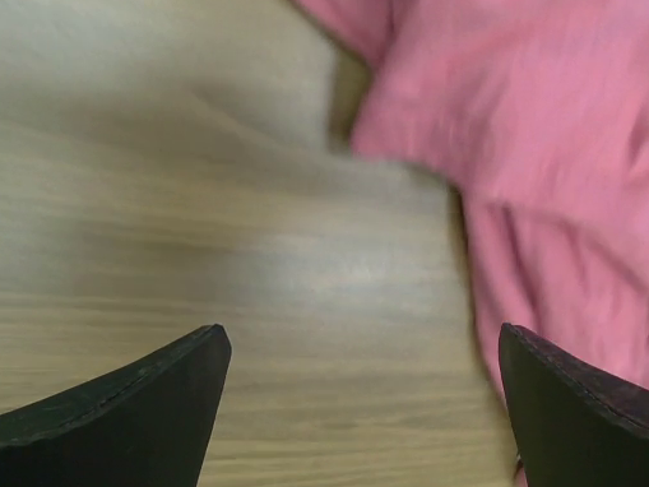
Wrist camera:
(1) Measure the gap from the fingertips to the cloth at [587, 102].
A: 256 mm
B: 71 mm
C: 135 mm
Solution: C: 135 mm
